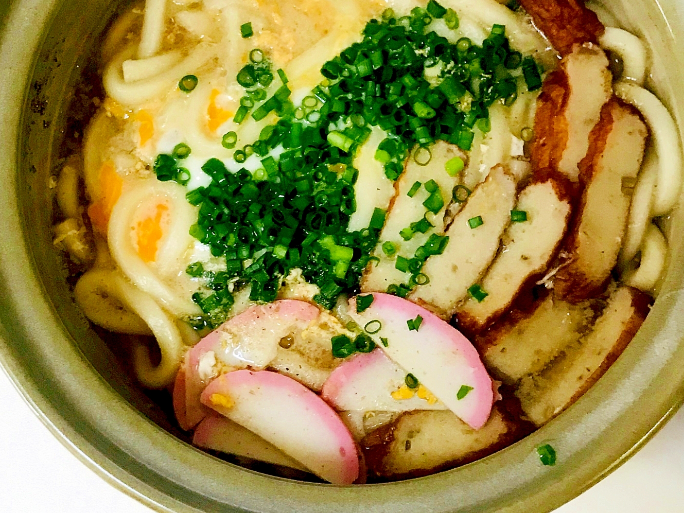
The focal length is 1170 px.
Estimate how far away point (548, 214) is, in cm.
34.5
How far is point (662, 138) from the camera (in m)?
0.35
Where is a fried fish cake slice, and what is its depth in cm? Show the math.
Location: (603, 200)
Opposite edges: (577, 299), (628, 106)
Size in the image = √((628 − 577)² + (299 − 106)²) = 200 px
Physical size ≈ 6.0 cm
Depth = focal length × physical size ÷ size in the image = 1170 × 6.0 ÷ 200 = 35.1 cm
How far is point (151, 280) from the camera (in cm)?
36.3
